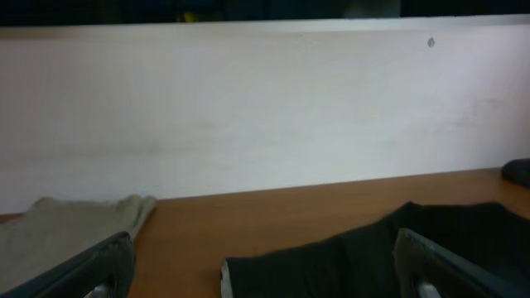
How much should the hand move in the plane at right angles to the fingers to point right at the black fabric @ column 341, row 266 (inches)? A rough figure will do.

4 to the right and 10 down

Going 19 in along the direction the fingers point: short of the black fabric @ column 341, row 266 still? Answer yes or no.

no

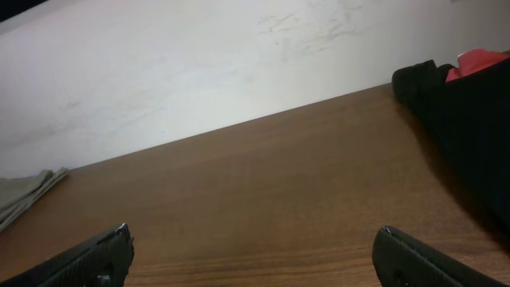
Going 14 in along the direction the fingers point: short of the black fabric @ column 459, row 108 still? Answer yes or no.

no

